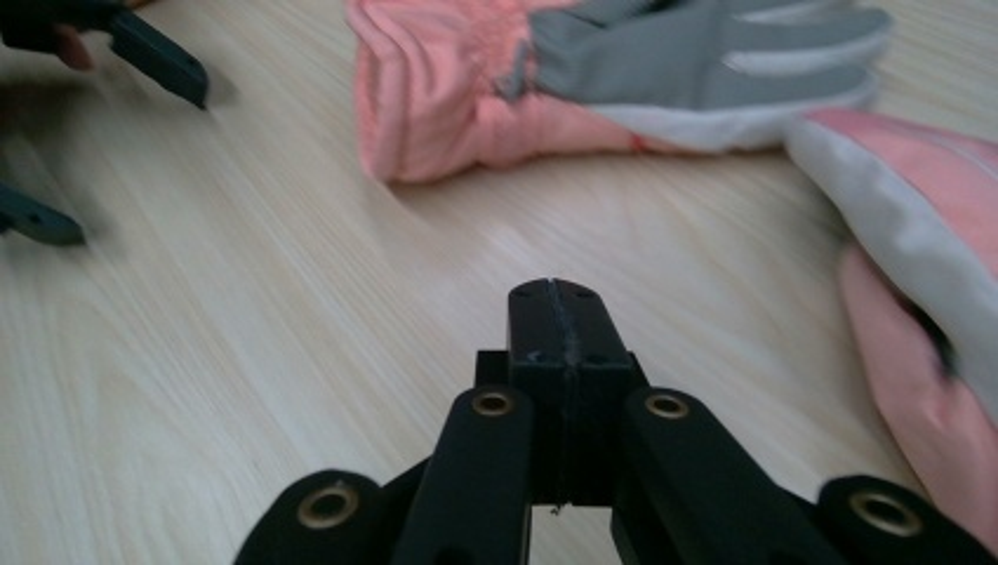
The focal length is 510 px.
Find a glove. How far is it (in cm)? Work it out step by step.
Position in the image: (504, 81)
Opposite edges: (356, 90), (872, 90)
Apparent size = 872 - 356 = 516 px
True size: about 18.3 cm
Depth = focal length * true size / apparent size = 510 * 18.3 / 516 = 18.1 cm
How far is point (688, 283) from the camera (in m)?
0.172
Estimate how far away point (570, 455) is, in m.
0.080
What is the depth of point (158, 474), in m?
0.155
